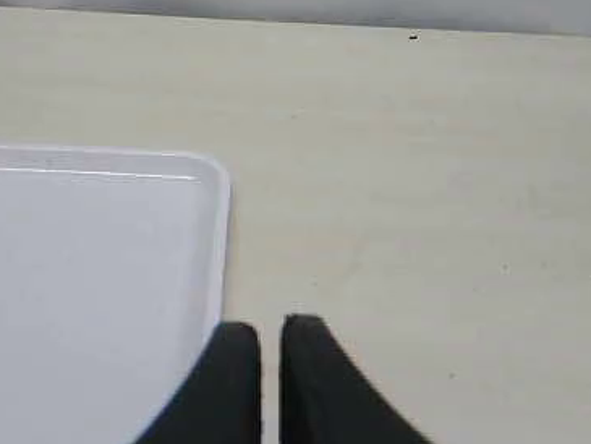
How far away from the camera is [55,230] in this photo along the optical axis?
458 mm

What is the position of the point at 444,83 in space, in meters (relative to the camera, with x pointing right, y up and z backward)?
(0.120, 0.113, -0.655)

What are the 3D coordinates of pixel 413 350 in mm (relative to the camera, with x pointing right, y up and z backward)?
(59, -65, -411)

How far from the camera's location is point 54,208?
0.47m

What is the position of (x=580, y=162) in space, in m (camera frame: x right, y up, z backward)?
(0.196, 0.041, -0.571)

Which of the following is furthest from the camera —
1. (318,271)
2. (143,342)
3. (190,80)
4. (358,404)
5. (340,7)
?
(340,7)

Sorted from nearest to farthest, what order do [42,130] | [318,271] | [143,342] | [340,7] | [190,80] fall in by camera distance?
[143,342]
[318,271]
[42,130]
[190,80]
[340,7]

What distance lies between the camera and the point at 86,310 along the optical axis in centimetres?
40.8

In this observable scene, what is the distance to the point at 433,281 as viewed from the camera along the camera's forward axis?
45.4 cm

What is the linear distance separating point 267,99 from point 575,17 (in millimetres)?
307

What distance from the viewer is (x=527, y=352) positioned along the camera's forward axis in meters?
0.42

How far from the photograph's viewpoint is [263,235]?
0.47m

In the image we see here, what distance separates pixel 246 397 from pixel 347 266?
368mm

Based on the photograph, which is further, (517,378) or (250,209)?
(250,209)

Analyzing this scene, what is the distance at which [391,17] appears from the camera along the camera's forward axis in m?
0.73

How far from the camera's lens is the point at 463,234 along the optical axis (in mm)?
492

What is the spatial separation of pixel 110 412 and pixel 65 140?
241 millimetres

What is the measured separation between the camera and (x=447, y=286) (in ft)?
1.49

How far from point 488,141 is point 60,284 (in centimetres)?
32.2

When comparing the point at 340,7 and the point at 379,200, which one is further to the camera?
the point at 340,7

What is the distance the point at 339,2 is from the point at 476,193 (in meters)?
0.28

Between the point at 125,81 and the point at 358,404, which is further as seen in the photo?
the point at 125,81

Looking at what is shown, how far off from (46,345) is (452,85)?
40.3 centimetres
